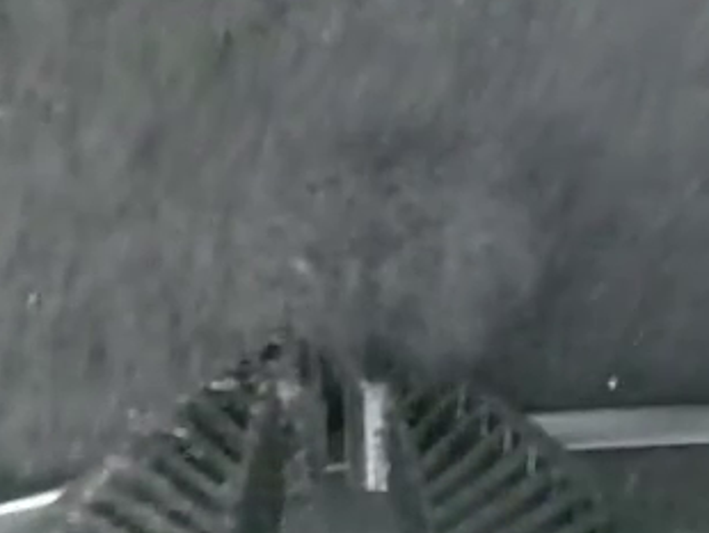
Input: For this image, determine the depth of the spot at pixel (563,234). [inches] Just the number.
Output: 4.6
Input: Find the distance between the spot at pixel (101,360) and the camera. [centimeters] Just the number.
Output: 12.2
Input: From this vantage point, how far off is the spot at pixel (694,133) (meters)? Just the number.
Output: 0.112
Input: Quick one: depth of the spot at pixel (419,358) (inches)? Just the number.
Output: 4.8
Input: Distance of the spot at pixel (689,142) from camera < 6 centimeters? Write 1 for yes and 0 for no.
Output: 0
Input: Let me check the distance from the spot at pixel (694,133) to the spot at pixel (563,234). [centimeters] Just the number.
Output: 1.8
